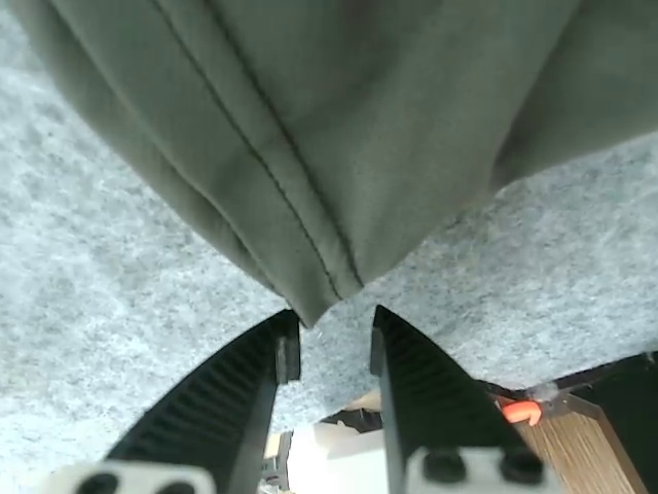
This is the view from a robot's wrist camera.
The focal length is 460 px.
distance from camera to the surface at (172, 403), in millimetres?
92mm.

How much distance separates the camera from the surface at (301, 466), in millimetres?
Depth: 216mm.

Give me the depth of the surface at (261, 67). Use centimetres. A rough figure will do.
The depth is 8cm.

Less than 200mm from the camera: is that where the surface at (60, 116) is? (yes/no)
yes

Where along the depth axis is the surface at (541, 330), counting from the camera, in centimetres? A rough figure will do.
Around 18cm.

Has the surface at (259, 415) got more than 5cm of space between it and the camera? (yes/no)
yes

